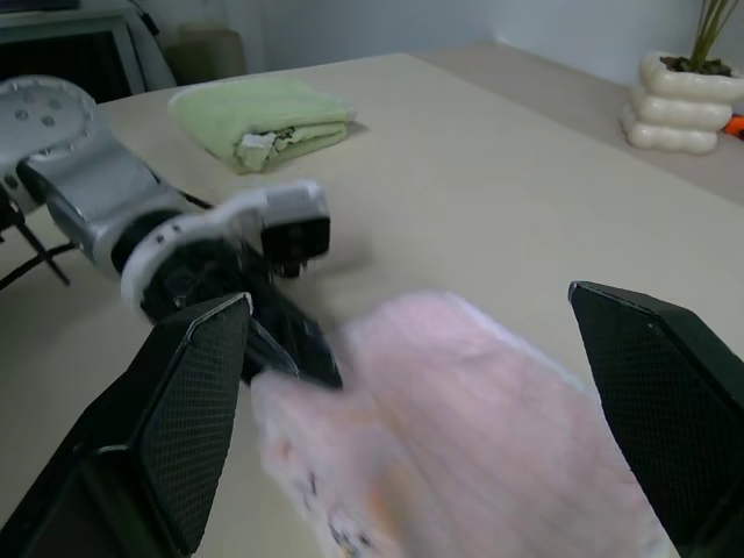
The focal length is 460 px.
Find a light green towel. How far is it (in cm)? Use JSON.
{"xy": [254, 122], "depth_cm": 41.6}
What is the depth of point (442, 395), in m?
0.236
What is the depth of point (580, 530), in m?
0.187
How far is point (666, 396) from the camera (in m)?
0.070
